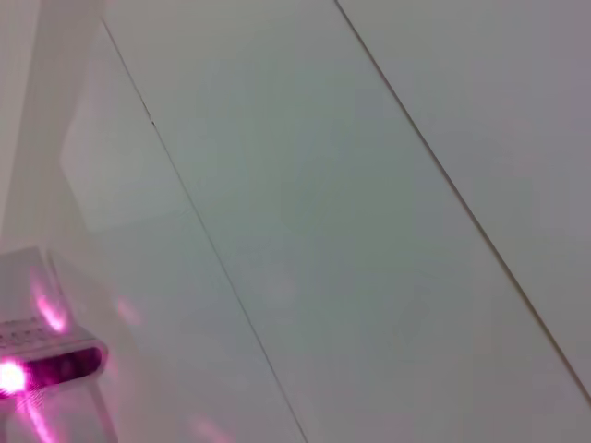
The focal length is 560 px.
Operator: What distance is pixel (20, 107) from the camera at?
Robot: Close to 1.066 m.
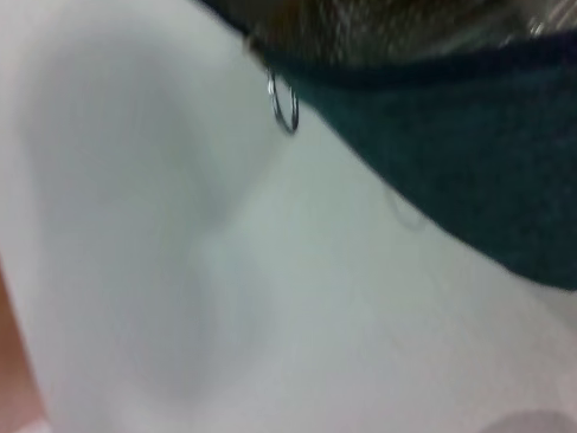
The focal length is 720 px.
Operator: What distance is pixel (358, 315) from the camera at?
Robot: Close to 0.283 m.
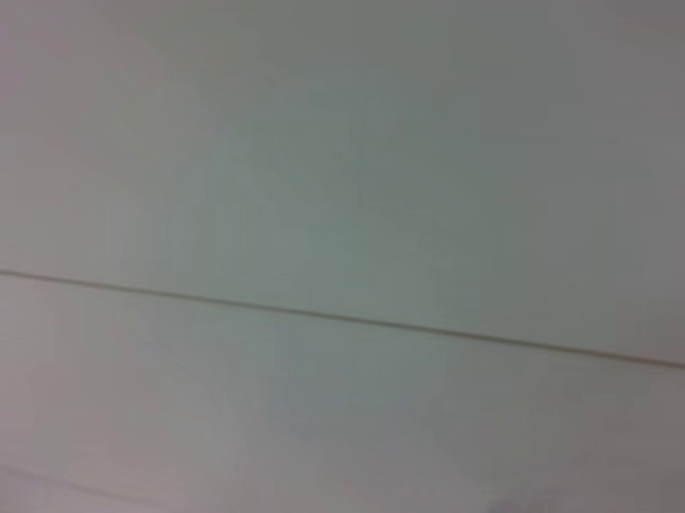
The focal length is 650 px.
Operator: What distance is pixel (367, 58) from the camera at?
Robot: Close to 0.371 m.
